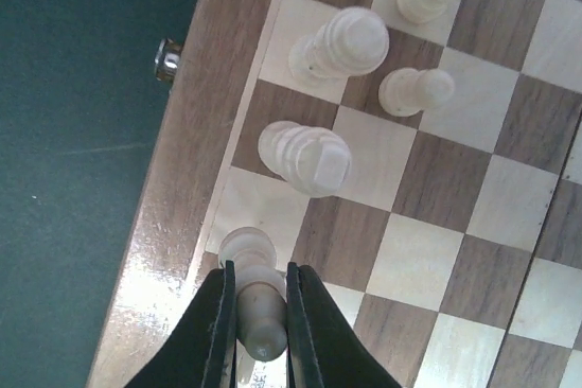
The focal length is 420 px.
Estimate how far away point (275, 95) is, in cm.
14.0
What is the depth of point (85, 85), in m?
0.156
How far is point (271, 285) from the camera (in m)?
0.094
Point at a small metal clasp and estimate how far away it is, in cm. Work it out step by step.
Location: (168, 60)
Opposite edges: (160, 80), (173, 41)
Size in the image = sqrt((173 - 160)**2 + (80 - 41)**2) = 41 px
True size ~ 1.4 cm
Depth = focal length * true size / size in the image = 420 * 1.4 / 41 = 14.3 cm
